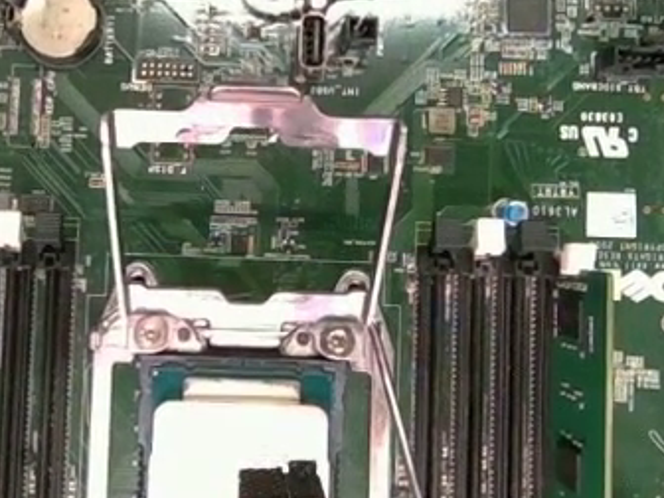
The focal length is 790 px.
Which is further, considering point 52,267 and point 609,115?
point 609,115

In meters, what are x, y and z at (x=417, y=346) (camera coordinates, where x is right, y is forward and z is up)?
(0.021, 0.204, -0.024)

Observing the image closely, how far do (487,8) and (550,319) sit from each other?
8.2 cm

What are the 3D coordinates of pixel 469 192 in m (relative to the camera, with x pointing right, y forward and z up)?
(0.035, 0.208, 0.015)

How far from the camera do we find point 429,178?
0.678ft

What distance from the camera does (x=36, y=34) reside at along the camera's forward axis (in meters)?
0.188

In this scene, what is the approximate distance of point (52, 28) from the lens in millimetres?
188

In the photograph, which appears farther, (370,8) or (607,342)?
(370,8)

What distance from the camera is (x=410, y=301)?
0.205 meters

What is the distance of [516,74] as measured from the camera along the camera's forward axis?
210 mm

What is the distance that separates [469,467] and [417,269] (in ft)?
0.166

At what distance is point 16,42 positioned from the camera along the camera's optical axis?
193 mm

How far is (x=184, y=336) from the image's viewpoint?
19.4cm

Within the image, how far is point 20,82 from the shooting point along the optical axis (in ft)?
0.634

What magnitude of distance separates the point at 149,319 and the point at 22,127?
6.0 centimetres

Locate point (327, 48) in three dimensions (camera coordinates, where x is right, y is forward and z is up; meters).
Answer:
(-0.001, 0.191, 0.049)

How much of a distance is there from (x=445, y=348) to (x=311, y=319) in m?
0.035

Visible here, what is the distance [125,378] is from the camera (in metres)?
0.196

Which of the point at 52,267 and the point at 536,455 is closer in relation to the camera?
the point at 52,267

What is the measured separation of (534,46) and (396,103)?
4.0 centimetres

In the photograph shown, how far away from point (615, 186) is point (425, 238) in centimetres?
5.2
